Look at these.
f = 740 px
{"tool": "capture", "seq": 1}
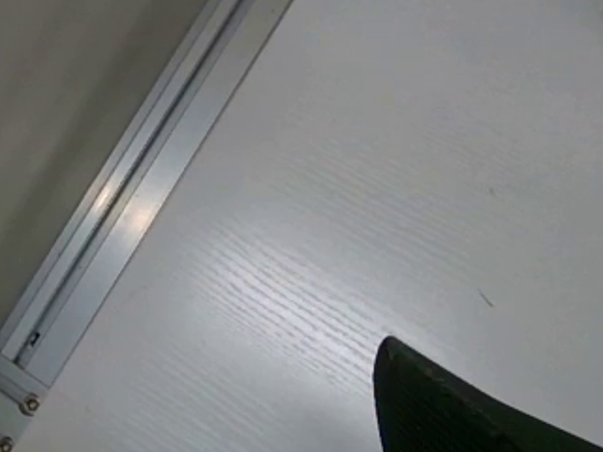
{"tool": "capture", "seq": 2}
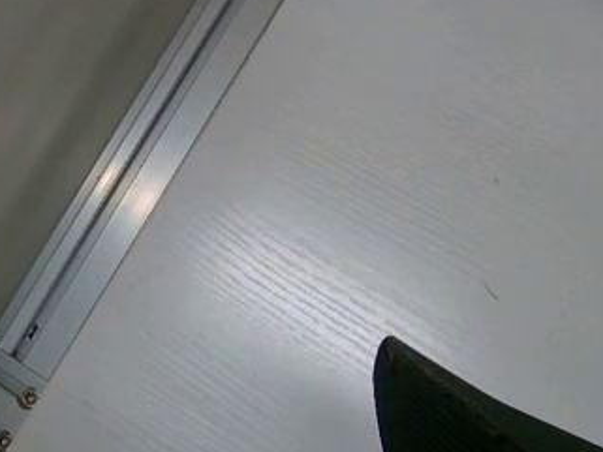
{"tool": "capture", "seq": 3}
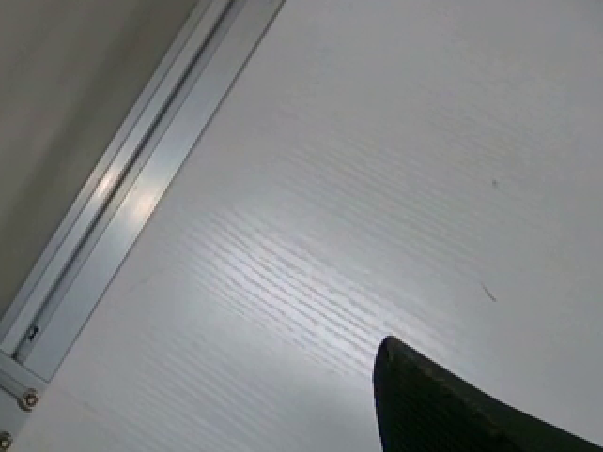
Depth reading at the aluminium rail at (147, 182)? 16.7 in.
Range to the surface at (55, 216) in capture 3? 16.9 in.
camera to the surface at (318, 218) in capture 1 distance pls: 16.5 in.
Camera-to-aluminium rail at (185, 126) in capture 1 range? 17.2 in.
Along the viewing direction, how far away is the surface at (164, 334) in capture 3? 15.8 in.
